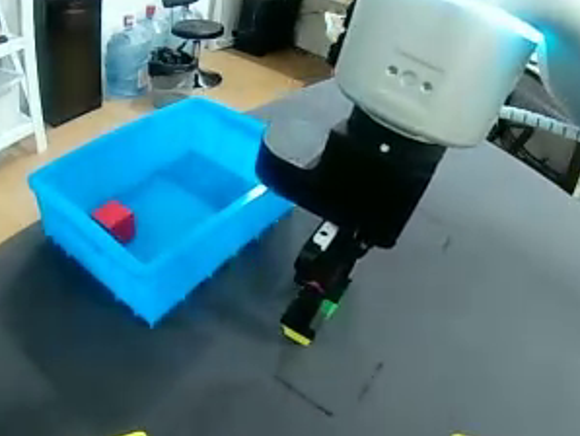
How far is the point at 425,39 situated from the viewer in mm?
163

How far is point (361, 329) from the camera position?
0.340 metres

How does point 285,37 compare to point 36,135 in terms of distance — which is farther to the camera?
point 285,37

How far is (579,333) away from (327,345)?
1.101 feet

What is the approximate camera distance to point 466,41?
15.6 cm

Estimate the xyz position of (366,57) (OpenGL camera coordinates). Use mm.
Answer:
(36, 79, -185)

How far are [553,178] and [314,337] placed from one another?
1291mm

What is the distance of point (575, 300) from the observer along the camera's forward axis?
444 millimetres

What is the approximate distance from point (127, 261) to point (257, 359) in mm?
123

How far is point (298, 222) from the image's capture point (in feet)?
1.413

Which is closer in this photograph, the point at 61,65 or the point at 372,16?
the point at 372,16

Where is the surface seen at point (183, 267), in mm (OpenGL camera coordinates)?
(-80, -36, -302)

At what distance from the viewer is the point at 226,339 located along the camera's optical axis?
1.005ft

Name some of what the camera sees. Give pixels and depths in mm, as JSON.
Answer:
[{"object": "blue plastic box", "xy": [166, 255], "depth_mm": 270}, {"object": "red cube", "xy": [113, 218], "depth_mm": 337}]

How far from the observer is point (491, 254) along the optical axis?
47.0 centimetres

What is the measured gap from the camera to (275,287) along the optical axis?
1.175ft

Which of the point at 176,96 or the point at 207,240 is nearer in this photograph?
the point at 207,240

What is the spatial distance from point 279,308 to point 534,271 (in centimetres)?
35.2
